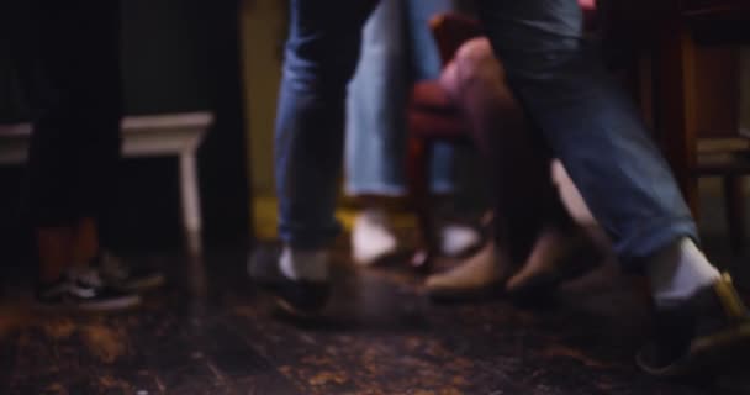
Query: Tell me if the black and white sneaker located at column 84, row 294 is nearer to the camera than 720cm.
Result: yes
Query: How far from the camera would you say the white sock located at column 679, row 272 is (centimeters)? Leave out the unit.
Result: 206.1
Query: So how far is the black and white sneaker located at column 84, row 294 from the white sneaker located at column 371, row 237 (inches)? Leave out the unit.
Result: 36.3
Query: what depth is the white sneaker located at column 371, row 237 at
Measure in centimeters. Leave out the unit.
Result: 356.1
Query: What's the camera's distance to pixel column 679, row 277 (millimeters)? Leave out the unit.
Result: 2064
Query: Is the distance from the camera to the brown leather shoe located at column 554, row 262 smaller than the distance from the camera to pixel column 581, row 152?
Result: no
